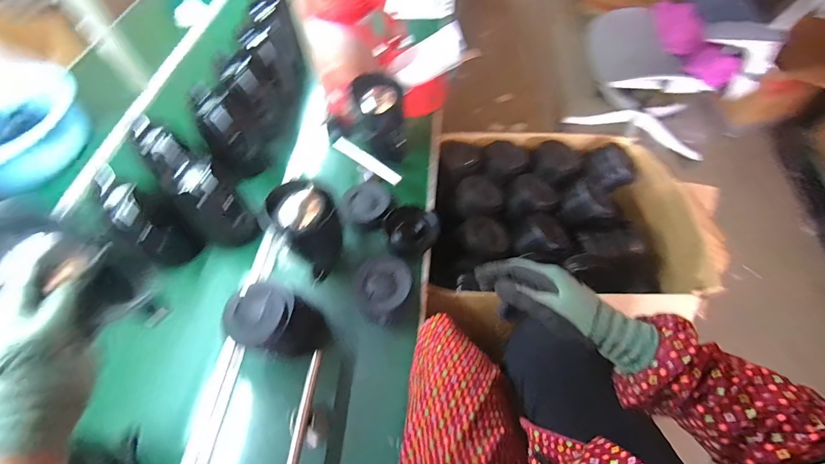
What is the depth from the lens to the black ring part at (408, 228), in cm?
78.9
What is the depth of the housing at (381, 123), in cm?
84.0
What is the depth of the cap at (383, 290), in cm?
69.7
